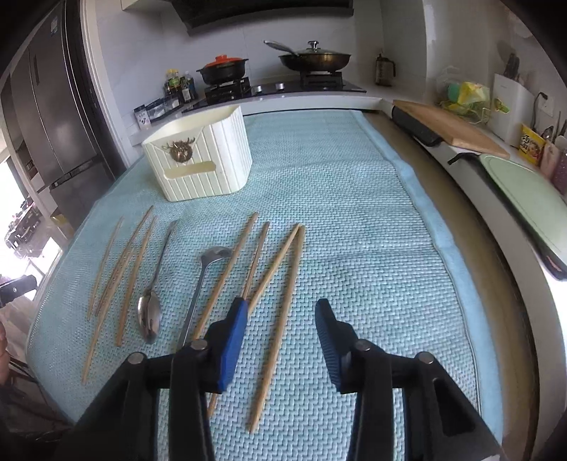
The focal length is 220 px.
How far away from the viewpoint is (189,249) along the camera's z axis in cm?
27.5

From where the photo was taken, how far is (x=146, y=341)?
0.19m

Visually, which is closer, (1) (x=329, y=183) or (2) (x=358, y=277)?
(2) (x=358, y=277)

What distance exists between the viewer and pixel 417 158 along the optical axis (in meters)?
0.38

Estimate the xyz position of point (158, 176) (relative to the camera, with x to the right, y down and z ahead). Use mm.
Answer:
(-208, -117, 318)

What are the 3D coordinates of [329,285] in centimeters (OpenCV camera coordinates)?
(5.0, 4.1, 21.8)

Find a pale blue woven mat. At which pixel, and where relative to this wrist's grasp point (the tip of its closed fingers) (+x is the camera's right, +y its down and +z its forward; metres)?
(354,220), offset (0.098, -0.069, 0.147)

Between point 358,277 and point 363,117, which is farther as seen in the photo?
point 363,117

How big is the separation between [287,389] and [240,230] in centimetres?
20.0

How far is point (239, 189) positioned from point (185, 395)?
33.1 cm

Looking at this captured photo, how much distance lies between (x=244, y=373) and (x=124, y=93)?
1.10m

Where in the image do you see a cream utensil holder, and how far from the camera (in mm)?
(202, 167), 307 mm

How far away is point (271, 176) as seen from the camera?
0.37 m

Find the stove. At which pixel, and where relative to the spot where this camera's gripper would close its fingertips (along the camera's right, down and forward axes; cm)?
(284, 87), offset (1.3, -64.8, 55.6)

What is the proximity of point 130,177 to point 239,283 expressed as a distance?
537mm

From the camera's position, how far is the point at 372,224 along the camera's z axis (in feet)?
0.88

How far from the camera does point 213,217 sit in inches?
11.95

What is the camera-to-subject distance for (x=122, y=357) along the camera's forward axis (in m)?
0.17

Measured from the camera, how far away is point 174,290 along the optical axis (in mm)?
231

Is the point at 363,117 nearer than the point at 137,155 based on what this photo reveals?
Yes
